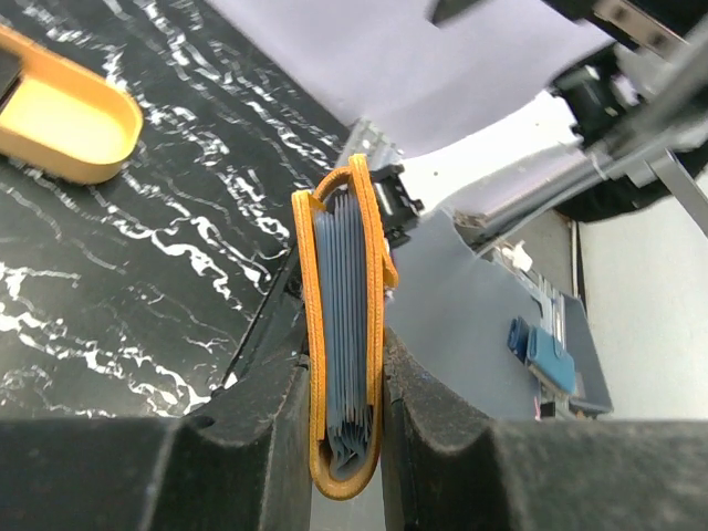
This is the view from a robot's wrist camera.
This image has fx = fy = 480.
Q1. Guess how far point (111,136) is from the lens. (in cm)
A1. It's about 48.5 cm away.

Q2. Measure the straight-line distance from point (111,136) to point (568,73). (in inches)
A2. Looks like 19.1 in.

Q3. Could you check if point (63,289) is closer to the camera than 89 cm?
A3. yes

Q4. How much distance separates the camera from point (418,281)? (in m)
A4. That's 0.728 m.

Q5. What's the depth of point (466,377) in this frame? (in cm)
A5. Close to 70.2 cm.

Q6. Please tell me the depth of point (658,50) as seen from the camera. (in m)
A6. That's 0.211 m.

